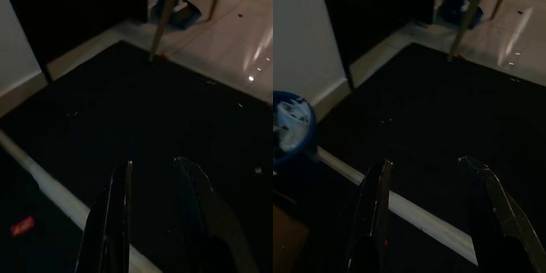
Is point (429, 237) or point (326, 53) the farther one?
point (326, 53)

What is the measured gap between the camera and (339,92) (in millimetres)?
1090

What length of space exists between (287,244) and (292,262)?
0.10 metres

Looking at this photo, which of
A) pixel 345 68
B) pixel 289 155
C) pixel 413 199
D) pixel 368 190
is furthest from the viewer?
pixel 345 68

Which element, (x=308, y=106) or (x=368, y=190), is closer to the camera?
(x=368, y=190)

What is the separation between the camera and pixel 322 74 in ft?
3.18

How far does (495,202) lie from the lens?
75 mm

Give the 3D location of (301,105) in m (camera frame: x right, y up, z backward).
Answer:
(-0.330, 0.095, -0.717)

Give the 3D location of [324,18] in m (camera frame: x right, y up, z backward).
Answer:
(-0.311, 0.437, -0.860)

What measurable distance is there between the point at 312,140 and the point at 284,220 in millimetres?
225

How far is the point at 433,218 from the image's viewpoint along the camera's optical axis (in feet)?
2.54

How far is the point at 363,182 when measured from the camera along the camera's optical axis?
0.284 ft

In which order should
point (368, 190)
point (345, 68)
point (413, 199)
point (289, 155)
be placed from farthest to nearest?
1. point (345, 68)
2. point (413, 199)
3. point (289, 155)
4. point (368, 190)

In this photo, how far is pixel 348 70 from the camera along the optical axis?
1.07 metres

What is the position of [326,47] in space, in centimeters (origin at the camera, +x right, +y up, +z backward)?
(-33.0, 35.0, -92.6)

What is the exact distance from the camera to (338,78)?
1.06 m

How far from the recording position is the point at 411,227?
76.0 cm

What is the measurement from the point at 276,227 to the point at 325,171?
0.32 metres

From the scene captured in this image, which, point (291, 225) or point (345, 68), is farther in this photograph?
point (345, 68)

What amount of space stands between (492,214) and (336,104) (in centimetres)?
110.0

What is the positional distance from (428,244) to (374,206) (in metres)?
0.73

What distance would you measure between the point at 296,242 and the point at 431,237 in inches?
15.94

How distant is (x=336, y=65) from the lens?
1.02m
